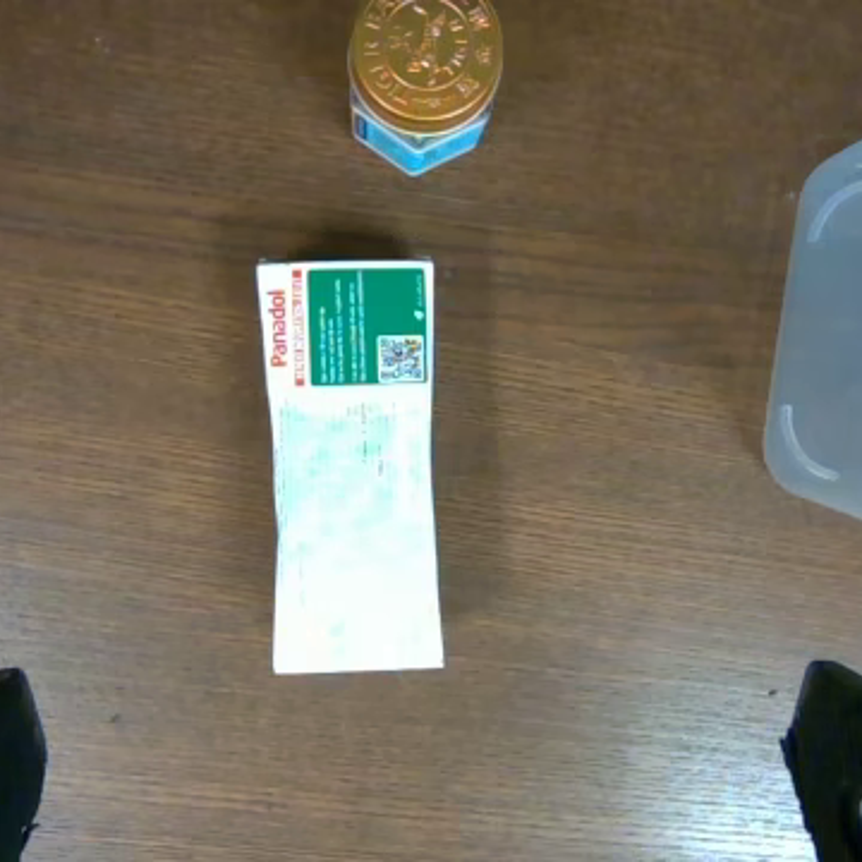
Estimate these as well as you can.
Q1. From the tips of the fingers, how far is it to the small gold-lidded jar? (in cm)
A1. 16.7 cm

